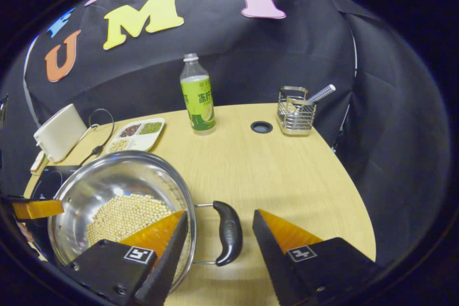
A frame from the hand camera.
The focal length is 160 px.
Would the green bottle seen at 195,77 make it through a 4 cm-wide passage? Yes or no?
No
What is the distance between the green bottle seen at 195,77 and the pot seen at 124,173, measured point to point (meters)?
0.252 m
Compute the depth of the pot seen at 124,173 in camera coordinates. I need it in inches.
9.5 in
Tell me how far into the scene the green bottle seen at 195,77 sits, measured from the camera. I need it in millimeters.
285 mm
